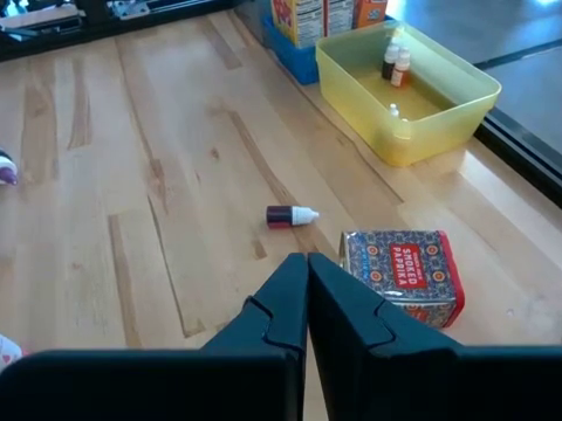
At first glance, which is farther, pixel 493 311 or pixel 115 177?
pixel 115 177

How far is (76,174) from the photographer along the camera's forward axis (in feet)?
1.382

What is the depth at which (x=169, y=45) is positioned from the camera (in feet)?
1.988

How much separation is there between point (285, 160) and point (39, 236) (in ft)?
0.854

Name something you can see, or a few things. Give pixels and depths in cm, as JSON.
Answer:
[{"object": "small dark bottle", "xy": [293, 215], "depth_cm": 35.2}]

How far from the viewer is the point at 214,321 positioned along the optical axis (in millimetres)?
305

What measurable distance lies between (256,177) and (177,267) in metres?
0.128

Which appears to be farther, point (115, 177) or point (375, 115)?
point (115, 177)

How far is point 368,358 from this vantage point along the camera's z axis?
61 mm

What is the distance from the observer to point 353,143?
1.426ft

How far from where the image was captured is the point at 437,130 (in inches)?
14.61

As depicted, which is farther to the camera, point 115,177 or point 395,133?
point 115,177

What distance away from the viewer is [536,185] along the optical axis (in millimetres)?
377

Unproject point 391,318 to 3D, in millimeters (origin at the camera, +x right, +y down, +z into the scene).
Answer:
(20, 20, 69)

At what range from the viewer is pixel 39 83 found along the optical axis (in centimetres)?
55.1

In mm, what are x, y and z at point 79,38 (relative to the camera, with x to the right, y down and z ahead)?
(-332, -284, 617)

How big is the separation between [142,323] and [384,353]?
28.8cm

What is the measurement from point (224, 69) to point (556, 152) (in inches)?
16.63
